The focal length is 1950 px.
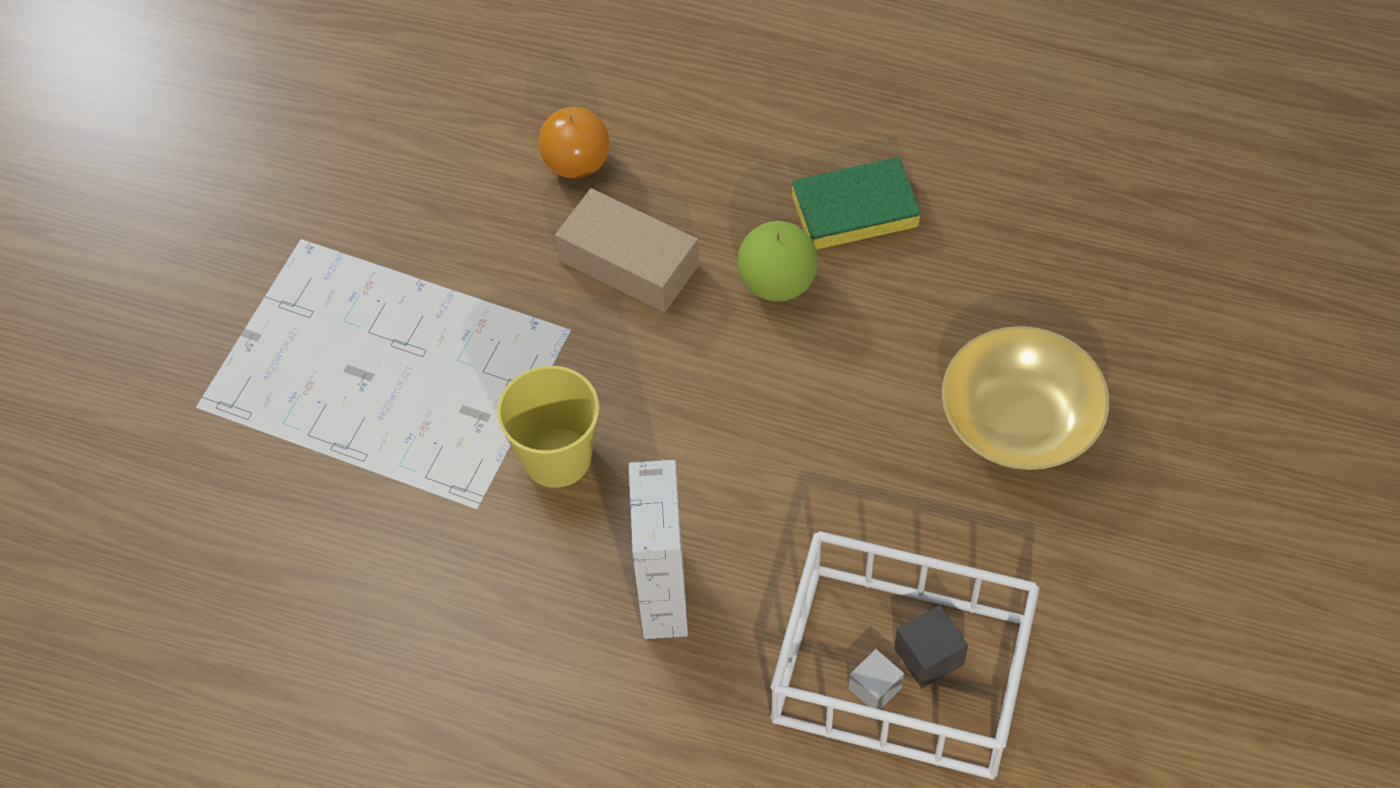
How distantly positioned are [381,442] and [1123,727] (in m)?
0.721

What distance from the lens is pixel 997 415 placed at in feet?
5.977

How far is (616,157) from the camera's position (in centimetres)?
199.6

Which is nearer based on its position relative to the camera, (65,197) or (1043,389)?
(1043,389)

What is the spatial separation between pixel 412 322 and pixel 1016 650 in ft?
2.162

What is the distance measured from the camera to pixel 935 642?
65.46 inches

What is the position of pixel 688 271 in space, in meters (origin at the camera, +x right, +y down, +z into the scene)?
(-0.011, -0.119, 1.903)

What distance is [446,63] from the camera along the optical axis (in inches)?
81.36

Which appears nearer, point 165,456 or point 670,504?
point 670,504

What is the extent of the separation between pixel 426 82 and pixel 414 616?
2.017 ft

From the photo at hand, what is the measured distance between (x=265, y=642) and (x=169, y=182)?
53.5cm

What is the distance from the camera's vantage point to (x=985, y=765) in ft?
5.417

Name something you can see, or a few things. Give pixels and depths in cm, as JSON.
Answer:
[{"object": "cup", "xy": [550, 423], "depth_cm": 182.2}, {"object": "block", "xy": [876, 680], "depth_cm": 165.9}]

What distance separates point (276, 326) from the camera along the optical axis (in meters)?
1.900

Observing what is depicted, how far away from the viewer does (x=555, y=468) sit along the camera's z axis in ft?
5.754

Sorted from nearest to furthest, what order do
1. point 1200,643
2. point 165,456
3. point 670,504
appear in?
point 670,504 < point 1200,643 < point 165,456

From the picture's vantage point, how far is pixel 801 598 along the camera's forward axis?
5.419ft

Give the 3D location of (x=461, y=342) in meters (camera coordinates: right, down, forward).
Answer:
(-0.230, -0.050, 1.885)
